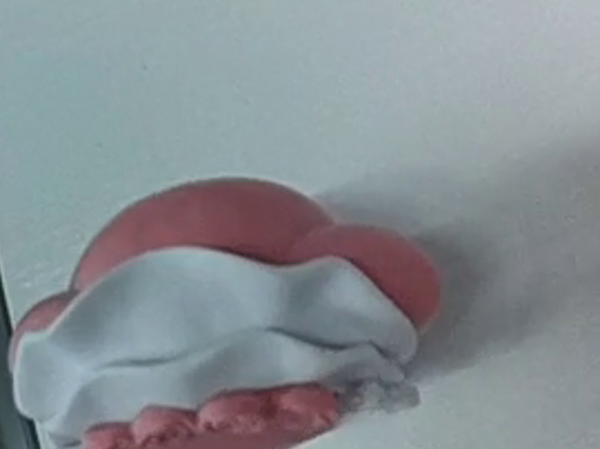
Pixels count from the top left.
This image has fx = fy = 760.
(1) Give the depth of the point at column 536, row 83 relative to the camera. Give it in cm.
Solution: 14.1
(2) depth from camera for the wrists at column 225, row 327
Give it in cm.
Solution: 8.0
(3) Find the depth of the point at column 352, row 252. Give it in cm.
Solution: 9.0
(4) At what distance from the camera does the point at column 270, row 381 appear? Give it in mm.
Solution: 81
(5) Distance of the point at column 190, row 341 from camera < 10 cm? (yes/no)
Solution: Yes
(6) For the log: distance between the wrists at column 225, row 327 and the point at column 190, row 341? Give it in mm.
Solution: 4
